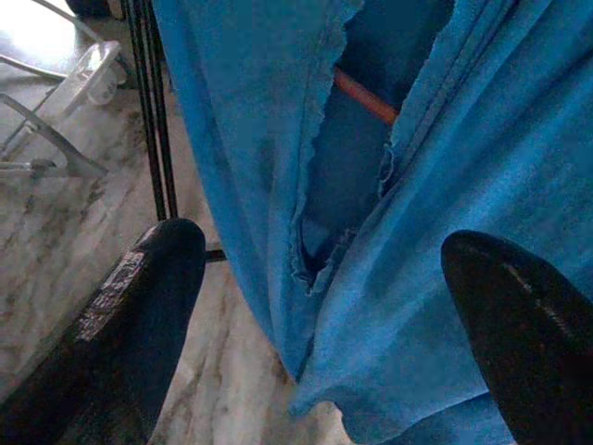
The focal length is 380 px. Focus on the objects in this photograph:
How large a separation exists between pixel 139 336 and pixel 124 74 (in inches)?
46.65

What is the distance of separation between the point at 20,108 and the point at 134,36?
0.407m

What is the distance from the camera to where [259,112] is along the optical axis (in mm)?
181

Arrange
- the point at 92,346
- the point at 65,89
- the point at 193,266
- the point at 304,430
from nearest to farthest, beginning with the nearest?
the point at 92,346, the point at 193,266, the point at 304,430, the point at 65,89

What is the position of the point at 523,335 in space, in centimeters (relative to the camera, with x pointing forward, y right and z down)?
(6.9, 4.1, 2.0)

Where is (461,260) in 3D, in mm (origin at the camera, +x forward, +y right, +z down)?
(92, 39, 9)

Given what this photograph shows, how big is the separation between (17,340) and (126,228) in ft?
0.981

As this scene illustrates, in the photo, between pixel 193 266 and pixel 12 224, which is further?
pixel 12 224

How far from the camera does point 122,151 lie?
100.5 centimetres

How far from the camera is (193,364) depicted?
0.733 meters

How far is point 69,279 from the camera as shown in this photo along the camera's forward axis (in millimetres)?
799

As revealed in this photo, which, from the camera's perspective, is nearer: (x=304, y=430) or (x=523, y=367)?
(x=523, y=367)

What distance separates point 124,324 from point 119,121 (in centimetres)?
115.3

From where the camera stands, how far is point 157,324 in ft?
0.233

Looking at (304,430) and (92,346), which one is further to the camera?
(304,430)

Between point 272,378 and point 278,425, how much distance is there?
0.082 meters

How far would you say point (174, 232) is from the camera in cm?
8.7

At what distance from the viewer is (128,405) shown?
0.207 feet

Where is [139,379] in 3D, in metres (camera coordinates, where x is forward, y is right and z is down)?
(0.066, -0.028, 0.027)

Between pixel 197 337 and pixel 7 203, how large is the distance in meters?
0.559

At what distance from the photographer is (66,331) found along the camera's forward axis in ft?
0.195

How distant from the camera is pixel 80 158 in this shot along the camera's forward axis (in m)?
0.847

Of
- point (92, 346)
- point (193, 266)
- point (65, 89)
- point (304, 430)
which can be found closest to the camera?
point (92, 346)
